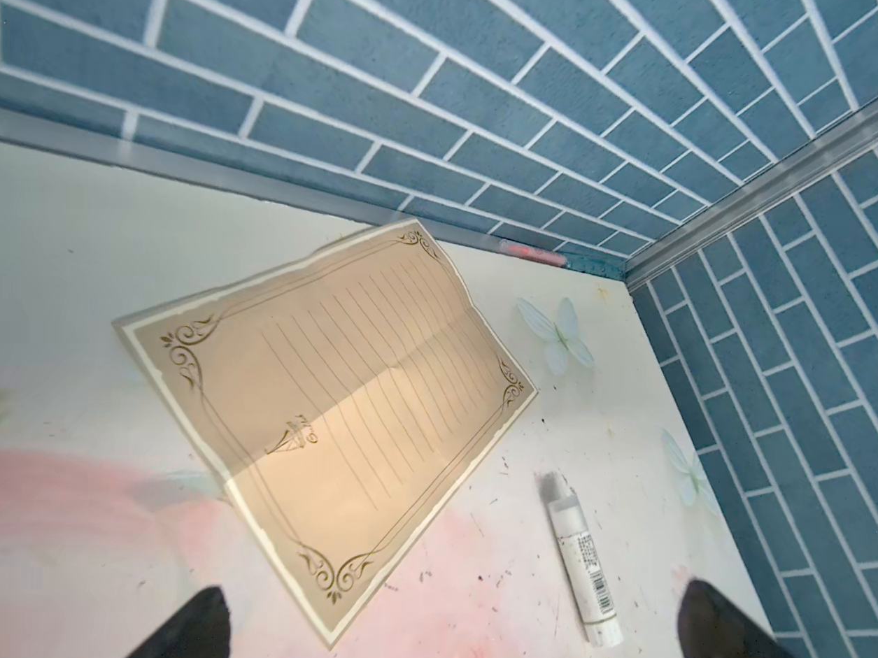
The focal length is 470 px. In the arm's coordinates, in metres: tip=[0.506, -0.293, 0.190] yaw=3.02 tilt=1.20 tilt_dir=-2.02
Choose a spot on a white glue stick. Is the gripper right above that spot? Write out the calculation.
White glue stick: at (564, 510)
Going straight down, the gripper lands at: (186, 653)
Gap right in the picture ≈ 0.242 m
Gap up in the picture ≈ 0.093 m
Picture right, in the arm's axes = (cos(yaw), sin(yaw)) = (cos(3.02), sin(3.02)) = (-0.993, 0.121)
Picture up, in the arm's axes = (-sin(yaw), cos(yaw)) = (-0.121, -0.993)
Move = gap right × picture right + gap up × picture up = 0.242 × (-0.993, 0.121) + 0.093 × (-0.121, -0.993) = (-0.252, -0.063) m
Goal = tip + move = (0.506, -0.293) + (-0.252, -0.063) = (0.254, -0.356) m
Length of the move = √((-0.252)² + (-0.063)²) = 0.260 m
Lined up (within 0.02 m)? 0.260 ≥ 0.02, so no
